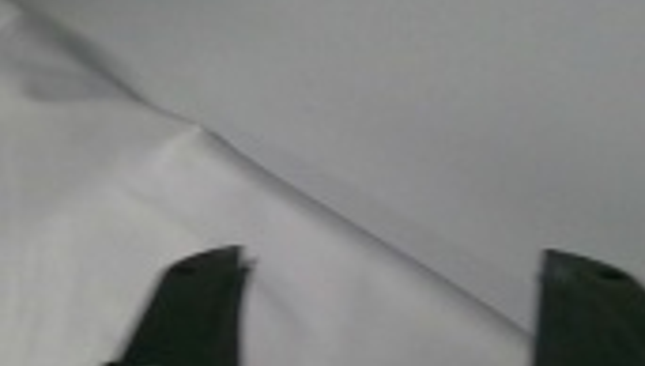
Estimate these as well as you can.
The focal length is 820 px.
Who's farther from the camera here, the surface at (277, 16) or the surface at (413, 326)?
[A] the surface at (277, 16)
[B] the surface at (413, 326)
[A]
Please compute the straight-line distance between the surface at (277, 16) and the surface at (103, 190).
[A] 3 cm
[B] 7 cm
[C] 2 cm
[B]
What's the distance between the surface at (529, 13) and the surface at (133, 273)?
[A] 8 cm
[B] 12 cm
[B]
